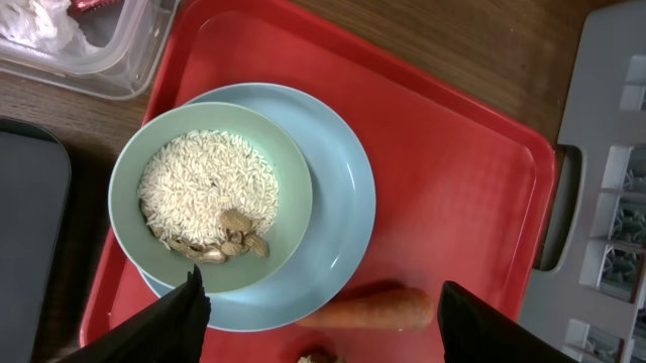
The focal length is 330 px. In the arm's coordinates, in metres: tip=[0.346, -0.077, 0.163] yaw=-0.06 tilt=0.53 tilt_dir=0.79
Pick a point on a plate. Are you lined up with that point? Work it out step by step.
Plate: at (267, 306)
Going straight down, the gripper lands at: (246, 215)
Offset right in the image ≈ 0.019 m
Offset up in the image ≈ -0.077 m
Image right, in the arm's axes = (cos(yaw), sin(yaw)) = (cos(-0.06), sin(-0.06)) = (0.998, -0.060)
Image up, in the arm's axes = (-sin(yaw), cos(yaw)) = (0.060, 0.998)
Move = offset right × image right + offset up × image up = 0.019 × (0.998, -0.060) + (-0.077) × (0.060, 0.998) = (0.014, -0.078) m
New position = tip + move = (0.346, -0.077) + (0.014, -0.078) = (0.360, -0.155) m
Distance to move = √(0.014² + (-0.078)²) = 0.079 m
Lined up (within 0.02 m)? 0.079 ≥ 0.02, so no
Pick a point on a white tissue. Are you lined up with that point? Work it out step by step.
White tissue: at (36, 23)
Going straight down, the gripper lands at: (246, 215)
Offset right in the image ≈ -0.115 m
Offset up in the image ≈ 0.112 m
Image right, in the arm's axes = (cos(yaw), sin(yaw)) = (cos(-0.06), sin(-0.06)) = (0.998, -0.060)
Image up, in the arm's axes = (-sin(yaw), cos(yaw)) = (0.060, 0.998)
Move = offset right × image right + offset up × image up = -0.115 × (0.998, -0.060) + 0.112 × (0.060, 0.998) = (-0.108, 0.119) m
New position = tip + move = (0.346, -0.077) + (-0.108, 0.119) = (0.238, 0.042) m
Distance to move = √((-0.108)² + 0.119²) = 0.161 m
Lined up (within 0.02 m)? 0.161 ≥ 0.02, so no
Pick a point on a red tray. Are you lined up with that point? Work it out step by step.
Red tray: at (462, 162)
Going straight down, the gripper lands at: (246, 215)
Offset right in the image ≈ 0.219 m
Offset up in the image ≈ 0.039 m
Image right, in the arm's axes = (cos(yaw), sin(yaw)) = (cos(-0.06), sin(-0.06)) = (0.998, -0.060)
Image up, in the arm's axes = (-sin(yaw), cos(yaw)) = (0.060, 0.998)
Move = offset right × image right + offset up × image up = 0.219 × (0.998, -0.060) + 0.039 × (0.060, 0.998) = (0.221, 0.026) m
New position = tip + move = (0.346, -0.077) + (0.221, 0.026) = (0.567, -0.051) m
Distance to move = √(0.221² + 0.026²) = 0.223 m
Lined up (within 0.02 m)? 0.223 ≥ 0.02, so no
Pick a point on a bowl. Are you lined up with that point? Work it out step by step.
Bowl: at (220, 116)
Going straight down, the gripper lands at: (246, 215)
Offset right in the image ≈ -0.018 m
Offset up in the image ≈ 0.068 m
Image right, in the arm's axes = (cos(yaw), sin(yaw)) = (cos(-0.06), sin(-0.06)) = (0.998, -0.060)
Image up, in the arm's axes = (-sin(yaw), cos(yaw)) = (0.060, 0.998)
Move = offset right × image right + offset up × image up = -0.018 × (0.998, -0.060) + 0.068 × (0.060, 0.998) = (-0.014, 0.069) m
New position = tip + move = (0.346, -0.077) + (-0.014, 0.069) = (0.332, -0.008) m
Distance to move = √((-0.014)² + 0.069²) = 0.070 m
Lined up (within 0.02 m)? 0.070 ≥ 0.02, so no
